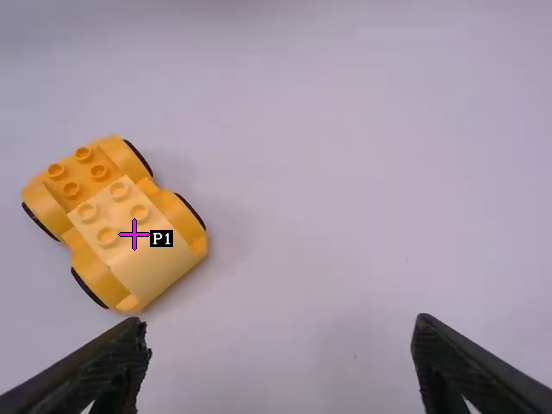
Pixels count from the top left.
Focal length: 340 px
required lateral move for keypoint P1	Left
